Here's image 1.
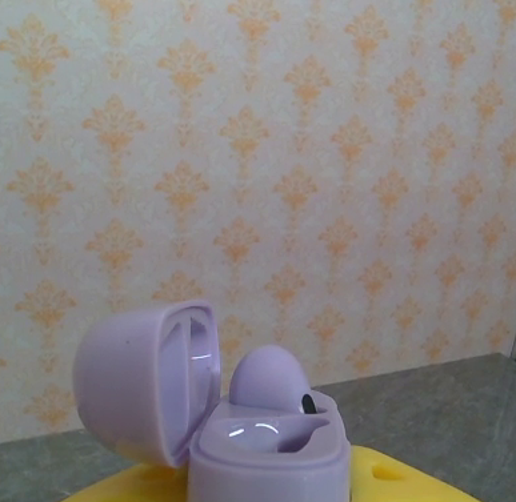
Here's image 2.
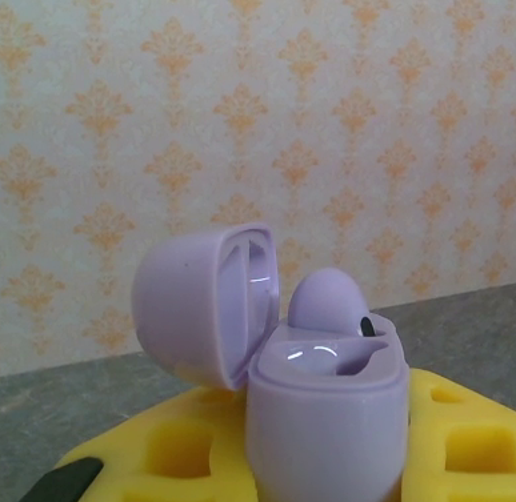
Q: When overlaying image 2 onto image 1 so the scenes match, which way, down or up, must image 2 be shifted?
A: down
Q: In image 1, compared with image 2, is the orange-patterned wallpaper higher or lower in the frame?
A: lower
